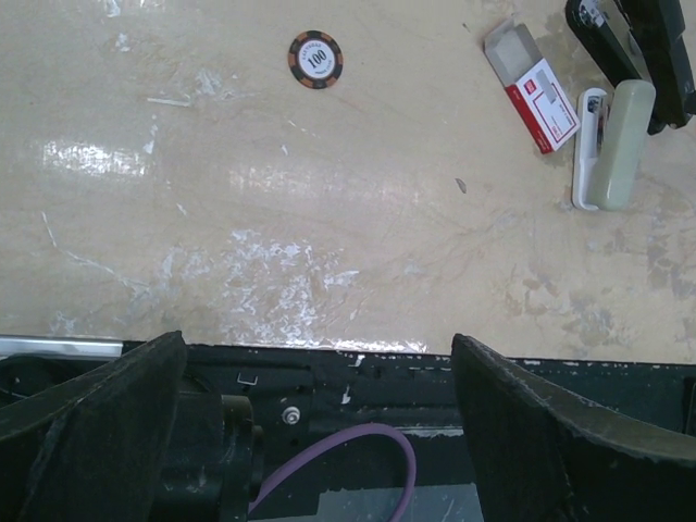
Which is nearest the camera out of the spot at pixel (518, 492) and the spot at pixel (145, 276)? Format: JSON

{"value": "spot at pixel (518, 492)"}

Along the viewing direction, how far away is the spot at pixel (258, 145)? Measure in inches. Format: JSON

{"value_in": 13}

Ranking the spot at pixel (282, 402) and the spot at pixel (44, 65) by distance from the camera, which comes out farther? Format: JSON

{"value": "spot at pixel (282, 402)"}

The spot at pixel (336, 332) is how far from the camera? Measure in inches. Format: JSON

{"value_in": 14}

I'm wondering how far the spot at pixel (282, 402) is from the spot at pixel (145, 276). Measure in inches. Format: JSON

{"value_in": 5}

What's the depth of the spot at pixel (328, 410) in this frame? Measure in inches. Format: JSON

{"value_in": 14}

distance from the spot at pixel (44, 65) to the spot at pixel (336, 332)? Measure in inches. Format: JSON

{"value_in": 10}

